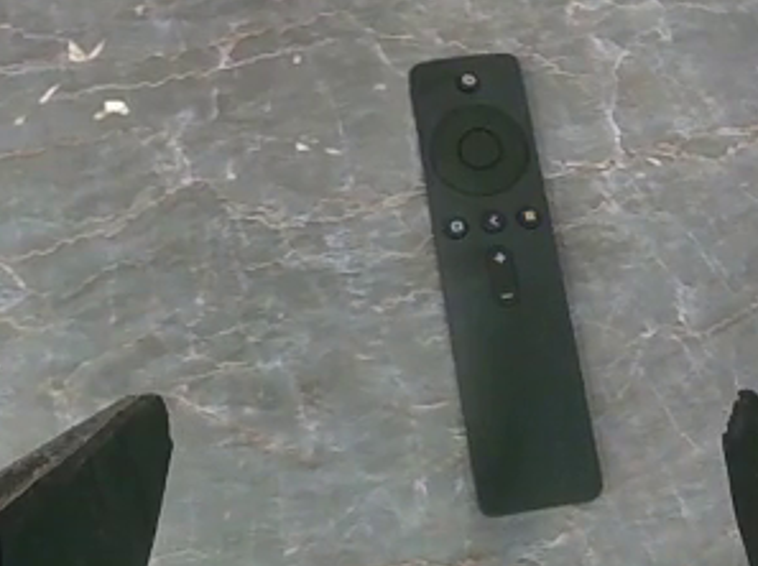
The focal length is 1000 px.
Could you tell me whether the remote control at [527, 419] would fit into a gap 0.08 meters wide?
yes
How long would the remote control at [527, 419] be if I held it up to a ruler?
149 millimeters
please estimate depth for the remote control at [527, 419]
305 millimeters
